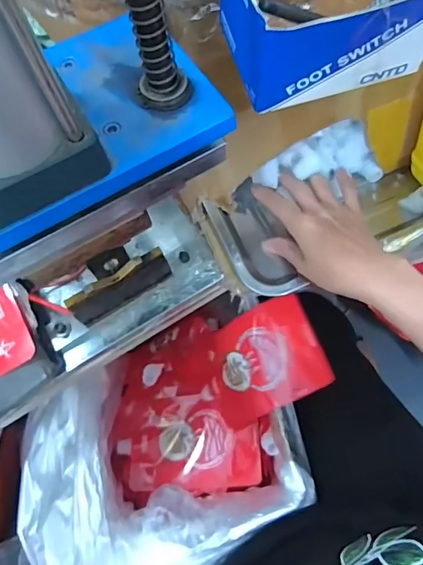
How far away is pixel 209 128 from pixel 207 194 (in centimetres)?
21.1

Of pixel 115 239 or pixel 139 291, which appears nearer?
pixel 115 239

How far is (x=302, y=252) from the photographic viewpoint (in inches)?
16.13

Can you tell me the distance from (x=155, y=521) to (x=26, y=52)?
462mm

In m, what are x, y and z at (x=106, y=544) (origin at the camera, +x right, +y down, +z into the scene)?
(-0.096, 0.239, 0.447)

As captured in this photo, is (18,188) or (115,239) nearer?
(18,188)

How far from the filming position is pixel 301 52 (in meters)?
0.238

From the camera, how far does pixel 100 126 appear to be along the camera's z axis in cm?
26.3

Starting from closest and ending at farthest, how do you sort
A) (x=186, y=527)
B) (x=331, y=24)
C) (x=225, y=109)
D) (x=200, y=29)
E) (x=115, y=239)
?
(x=331, y=24), (x=225, y=109), (x=200, y=29), (x=115, y=239), (x=186, y=527)

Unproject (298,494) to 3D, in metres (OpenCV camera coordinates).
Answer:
(0.096, 0.226, 0.501)

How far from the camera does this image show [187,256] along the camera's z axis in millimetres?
476

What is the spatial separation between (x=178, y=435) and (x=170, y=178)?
0.439 metres

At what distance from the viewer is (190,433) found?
2.113 feet

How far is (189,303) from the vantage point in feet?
1.577

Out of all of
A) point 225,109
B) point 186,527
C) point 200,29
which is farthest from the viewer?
point 186,527

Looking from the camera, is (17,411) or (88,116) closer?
(88,116)

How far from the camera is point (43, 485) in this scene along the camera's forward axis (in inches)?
21.27

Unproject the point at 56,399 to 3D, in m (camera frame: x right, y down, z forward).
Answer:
(-0.183, 0.135, 0.560)

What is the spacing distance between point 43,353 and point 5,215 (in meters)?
0.225

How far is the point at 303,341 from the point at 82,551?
1.006 feet

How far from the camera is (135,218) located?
339 mm

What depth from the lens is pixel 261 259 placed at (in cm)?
46.4

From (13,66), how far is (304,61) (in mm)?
155
